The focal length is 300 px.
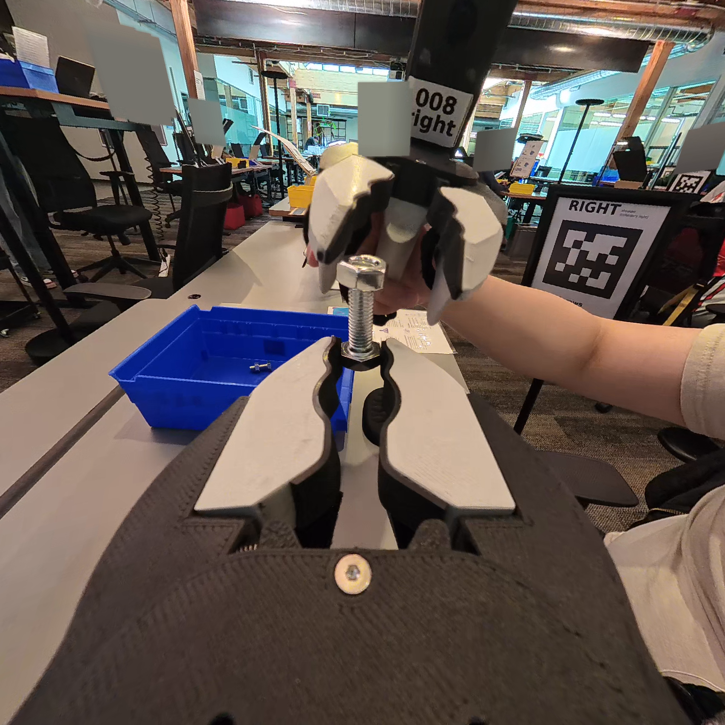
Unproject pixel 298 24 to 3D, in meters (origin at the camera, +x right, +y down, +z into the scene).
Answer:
(-0.956, -5.082, 4.571)

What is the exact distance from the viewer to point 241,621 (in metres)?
0.045

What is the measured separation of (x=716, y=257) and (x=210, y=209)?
6.424 feet

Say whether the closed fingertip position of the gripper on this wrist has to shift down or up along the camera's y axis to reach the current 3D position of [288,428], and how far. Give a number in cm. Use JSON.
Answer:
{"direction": "down", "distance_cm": 2.7}

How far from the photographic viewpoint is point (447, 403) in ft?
0.299

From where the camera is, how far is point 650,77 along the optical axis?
4.641 m

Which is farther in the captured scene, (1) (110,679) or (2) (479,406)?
(2) (479,406)

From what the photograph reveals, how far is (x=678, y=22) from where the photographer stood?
4.096 meters

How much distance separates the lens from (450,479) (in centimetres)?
6.9

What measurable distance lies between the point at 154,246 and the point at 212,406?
10.941ft

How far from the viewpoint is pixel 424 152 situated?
0.617ft

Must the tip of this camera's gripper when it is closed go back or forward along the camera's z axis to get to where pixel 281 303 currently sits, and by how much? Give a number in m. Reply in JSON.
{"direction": "forward", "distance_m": 0.741}

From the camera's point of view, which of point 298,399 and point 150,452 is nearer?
point 298,399

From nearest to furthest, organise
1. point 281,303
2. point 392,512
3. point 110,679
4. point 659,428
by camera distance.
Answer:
1. point 110,679
2. point 392,512
3. point 281,303
4. point 659,428

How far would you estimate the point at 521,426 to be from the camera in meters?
1.033

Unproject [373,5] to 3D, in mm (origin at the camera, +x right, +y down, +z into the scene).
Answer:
(153, -4915, 4188)

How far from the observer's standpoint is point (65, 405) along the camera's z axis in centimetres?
45.9

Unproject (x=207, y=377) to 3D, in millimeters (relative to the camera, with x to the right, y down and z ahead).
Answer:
(-270, 25, 532)

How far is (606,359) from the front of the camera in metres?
0.323

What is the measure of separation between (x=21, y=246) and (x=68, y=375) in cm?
155.7

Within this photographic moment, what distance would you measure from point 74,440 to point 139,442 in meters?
0.088

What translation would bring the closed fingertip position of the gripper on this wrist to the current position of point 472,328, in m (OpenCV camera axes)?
(0.114, -0.026, 0.171)

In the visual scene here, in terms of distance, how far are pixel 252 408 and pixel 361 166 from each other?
0.425 feet

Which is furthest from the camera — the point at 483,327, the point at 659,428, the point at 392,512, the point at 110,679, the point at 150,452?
the point at 659,428

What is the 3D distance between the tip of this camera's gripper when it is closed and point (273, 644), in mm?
113

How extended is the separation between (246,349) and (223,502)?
547 mm

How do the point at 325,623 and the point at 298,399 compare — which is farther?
the point at 298,399
